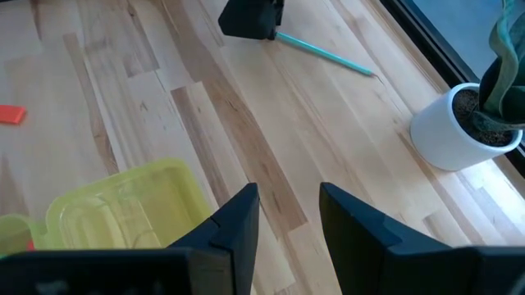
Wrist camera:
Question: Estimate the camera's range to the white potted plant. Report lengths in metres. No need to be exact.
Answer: Around 0.32 m

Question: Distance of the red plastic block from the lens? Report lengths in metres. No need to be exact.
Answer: Around 0.31 m

